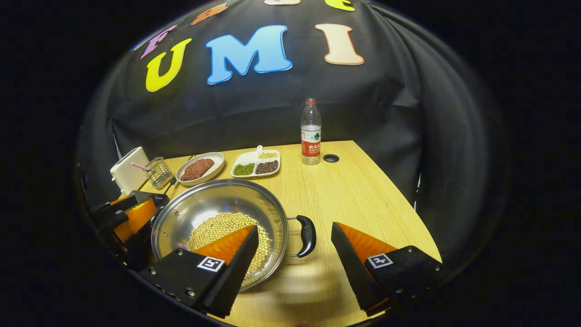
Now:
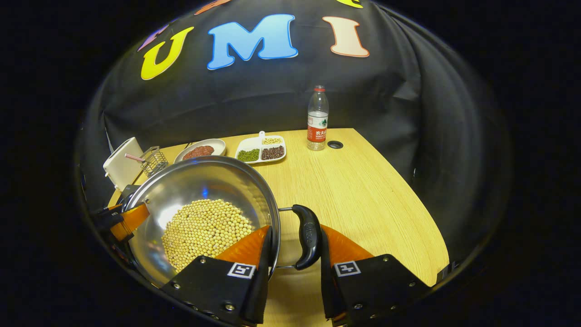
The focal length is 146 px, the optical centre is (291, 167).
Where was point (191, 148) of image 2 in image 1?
[193, 160]
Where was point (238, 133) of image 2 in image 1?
[237, 147]
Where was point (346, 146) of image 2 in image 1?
[342, 160]
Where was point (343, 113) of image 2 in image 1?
[339, 125]
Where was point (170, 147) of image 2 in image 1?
[173, 159]
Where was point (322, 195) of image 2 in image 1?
[309, 210]
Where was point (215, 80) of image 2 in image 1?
[215, 95]
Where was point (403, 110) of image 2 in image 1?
[404, 118]
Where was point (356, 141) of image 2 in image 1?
[354, 154]
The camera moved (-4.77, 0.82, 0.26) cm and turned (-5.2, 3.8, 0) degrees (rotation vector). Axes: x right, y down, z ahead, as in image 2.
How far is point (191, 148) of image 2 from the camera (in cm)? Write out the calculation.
Match in image 1: (193, 160)
Lens distortion: too large to triangulate
Depth by eye ≈ 46.1 cm
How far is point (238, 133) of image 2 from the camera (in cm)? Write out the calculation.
Match in image 1: (237, 147)
Lens distortion: too large to triangulate
Depth by eye ≈ 56.9 cm
